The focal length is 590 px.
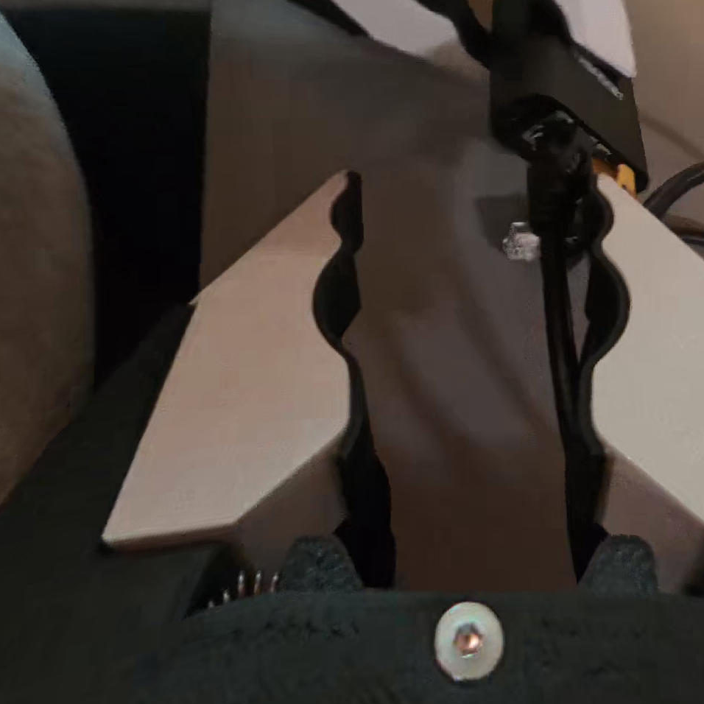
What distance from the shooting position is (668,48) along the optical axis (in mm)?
210

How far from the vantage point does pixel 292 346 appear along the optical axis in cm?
9.0

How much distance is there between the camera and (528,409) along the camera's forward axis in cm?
17.6

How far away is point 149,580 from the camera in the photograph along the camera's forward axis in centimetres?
7.0

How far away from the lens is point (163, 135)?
0.786ft

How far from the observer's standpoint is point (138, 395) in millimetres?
88

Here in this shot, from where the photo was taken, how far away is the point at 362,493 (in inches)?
6.61

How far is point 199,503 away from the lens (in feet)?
0.24
